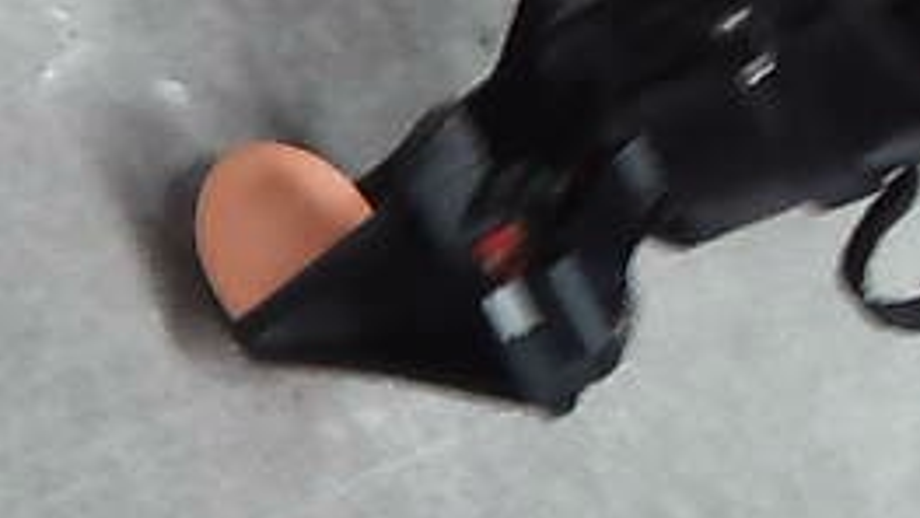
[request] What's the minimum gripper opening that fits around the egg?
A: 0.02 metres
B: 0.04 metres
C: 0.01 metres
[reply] B
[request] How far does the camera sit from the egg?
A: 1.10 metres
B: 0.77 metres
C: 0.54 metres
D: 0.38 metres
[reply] D
